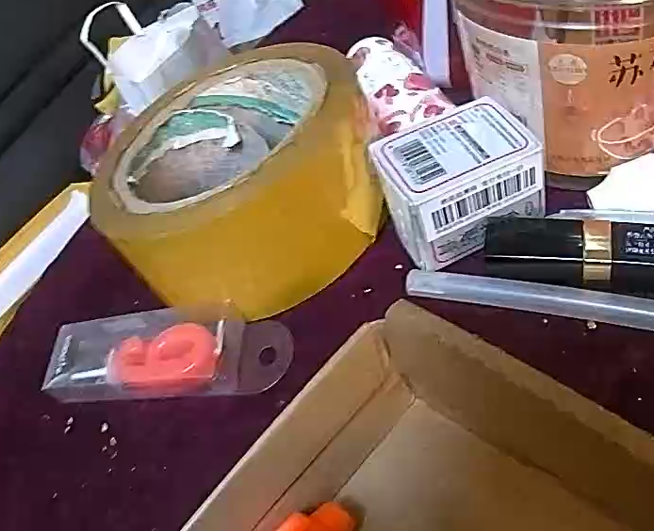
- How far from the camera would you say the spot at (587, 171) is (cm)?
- ~17.9 centimeters
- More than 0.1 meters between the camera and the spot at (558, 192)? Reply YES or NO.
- YES
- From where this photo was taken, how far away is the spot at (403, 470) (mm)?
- ~149 millimeters
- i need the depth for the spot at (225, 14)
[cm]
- ~87.6 centimeters
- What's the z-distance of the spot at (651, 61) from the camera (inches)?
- ~5.8 inches
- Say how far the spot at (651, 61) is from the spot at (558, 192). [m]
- ~0.059 meters
